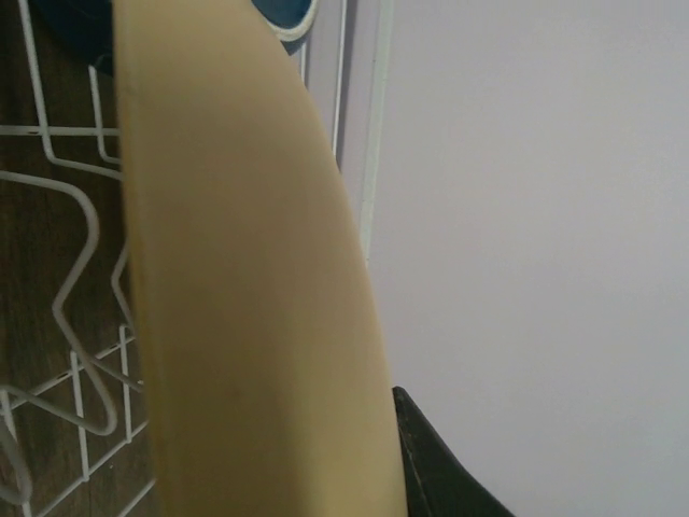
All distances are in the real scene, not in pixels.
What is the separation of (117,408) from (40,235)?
12.2cm

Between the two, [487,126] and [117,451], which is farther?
[487,126]

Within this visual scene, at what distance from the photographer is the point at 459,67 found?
34.0 cm

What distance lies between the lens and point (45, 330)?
0.203 metres

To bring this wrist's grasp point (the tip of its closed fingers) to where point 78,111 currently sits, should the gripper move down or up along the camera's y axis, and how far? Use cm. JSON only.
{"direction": "up", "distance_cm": 10.4}

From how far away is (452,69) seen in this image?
13.46 inches

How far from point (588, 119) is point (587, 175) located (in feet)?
0.141

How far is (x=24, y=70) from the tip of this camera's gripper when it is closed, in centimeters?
19.0

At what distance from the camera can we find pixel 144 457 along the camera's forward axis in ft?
0.961

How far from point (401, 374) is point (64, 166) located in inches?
14.12

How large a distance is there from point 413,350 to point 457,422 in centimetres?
9.4

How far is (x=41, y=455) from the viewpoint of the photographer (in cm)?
21.0

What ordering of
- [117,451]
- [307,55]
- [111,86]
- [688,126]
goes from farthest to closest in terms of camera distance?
[307,55], [688,126], [117,451], [111,86]

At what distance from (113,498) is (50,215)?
189mm

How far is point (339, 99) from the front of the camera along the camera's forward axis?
37.9 cm

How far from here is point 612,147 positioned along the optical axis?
0.321m

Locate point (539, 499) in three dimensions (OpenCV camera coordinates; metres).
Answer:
(0.212, 0.259, 0.447)

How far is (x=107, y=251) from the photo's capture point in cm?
23.1

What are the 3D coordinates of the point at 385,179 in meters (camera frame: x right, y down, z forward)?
(0.040, -0.073, 0.388)

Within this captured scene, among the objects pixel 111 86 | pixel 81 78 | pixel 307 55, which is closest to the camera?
pixel 81 78

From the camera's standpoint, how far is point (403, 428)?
70 millimetres

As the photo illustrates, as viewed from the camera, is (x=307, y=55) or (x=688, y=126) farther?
(x=307, y=55)

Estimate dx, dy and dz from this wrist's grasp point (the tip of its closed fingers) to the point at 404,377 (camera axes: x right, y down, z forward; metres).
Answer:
(0.064, 0.093, 0.352)

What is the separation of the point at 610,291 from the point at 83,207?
15.37 inches

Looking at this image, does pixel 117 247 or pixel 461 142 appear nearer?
pixel 117 247

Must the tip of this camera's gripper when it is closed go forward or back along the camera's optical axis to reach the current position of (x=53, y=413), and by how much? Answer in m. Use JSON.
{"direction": "forward", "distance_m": 0.118}

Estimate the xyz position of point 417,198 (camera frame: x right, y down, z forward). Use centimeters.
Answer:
(6.8, -5.4, 38.4)
